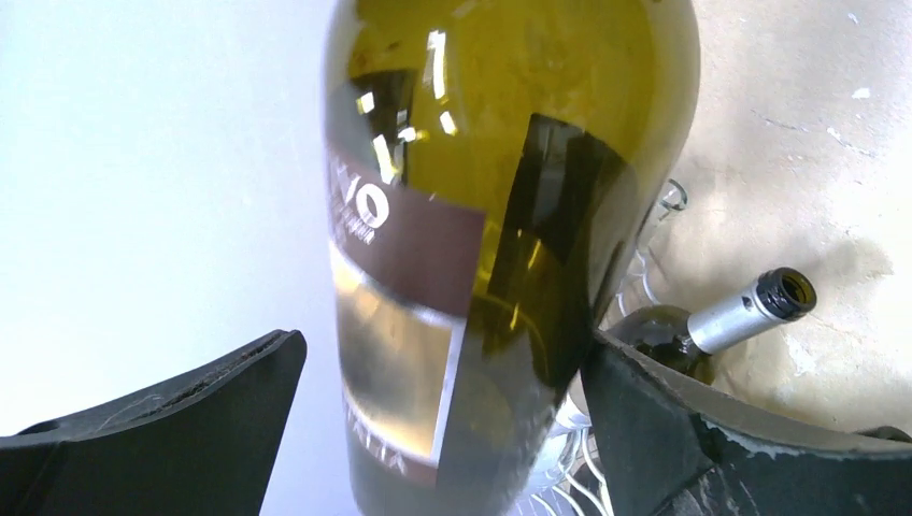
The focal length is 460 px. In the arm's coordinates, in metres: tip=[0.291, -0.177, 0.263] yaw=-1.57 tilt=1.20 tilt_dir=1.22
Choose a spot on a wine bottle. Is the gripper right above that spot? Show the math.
Wine bottle: at (675, 335)
Going straight down, the gripper lands at: (893, 225)
Error right in the picture ≈ -0.059 m
Error up in the picture ≈ -0.096 m
Picture right, in the arm's axes = (cos(yaw), sin(yaw)) = (cos(-1.57), sin(-1.57)) = (0.001, -1.000)
Picture up, in the arm's axes = (-sin(yaw), cos(yaw)) = (1.000, 0.001)
Move = error right * picture right + error up * picture up = -0.059 * (0.001, -1.000) + (-0.096) * (1.000, 0.001) = (-0.096, 0.059) m
Goal = tip + move = (0.291, -0.177) + (-0.096, 0.059) = (0.195, -0.118) m
Length of the move = sqrt((-0.096)^2 + 0.059^2) = 0.113 m
Lined up (within 0.02 m)? 0.113 >= 0.02, so no
